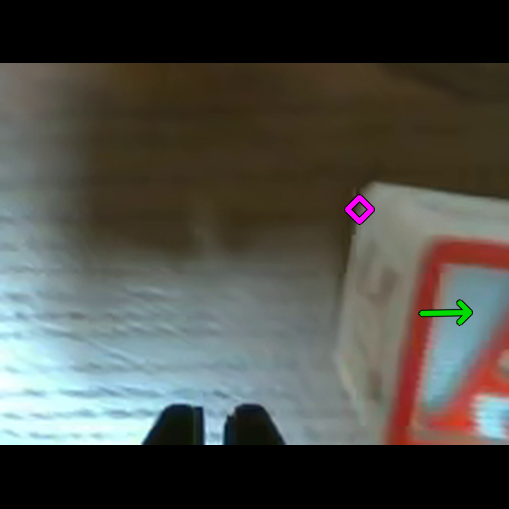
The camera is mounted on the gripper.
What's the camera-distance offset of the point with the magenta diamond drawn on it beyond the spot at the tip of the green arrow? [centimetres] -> 2.6 cm
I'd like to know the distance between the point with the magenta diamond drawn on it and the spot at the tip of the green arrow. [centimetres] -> 3.1 cm
